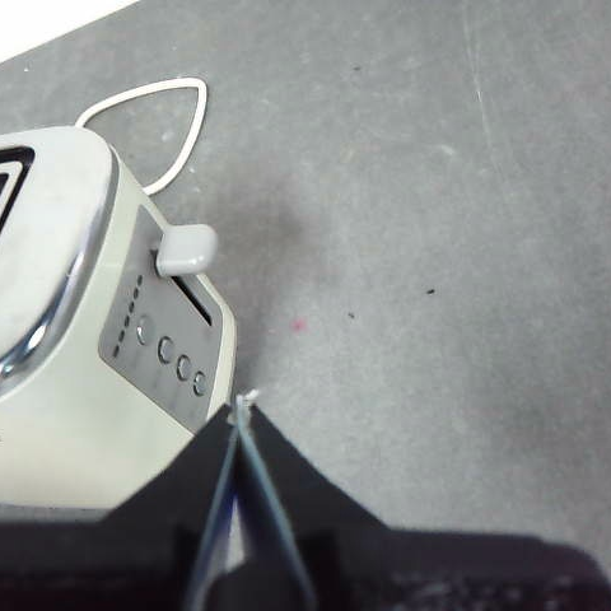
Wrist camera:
fingertips to the lever located at (189, 248)	15.9 cm
